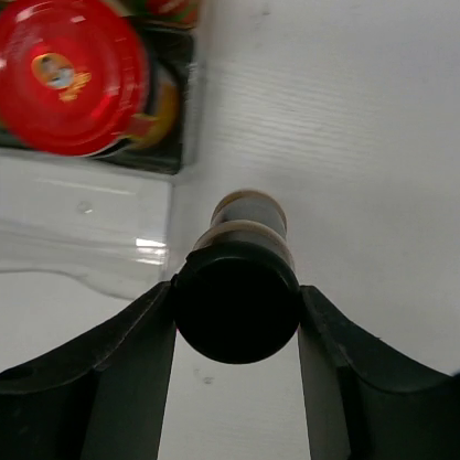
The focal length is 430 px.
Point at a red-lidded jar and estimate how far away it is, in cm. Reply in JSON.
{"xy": [76, 86], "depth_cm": 17.4}
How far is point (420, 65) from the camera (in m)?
0.293
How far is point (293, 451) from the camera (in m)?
0.350
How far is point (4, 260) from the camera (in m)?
0.332
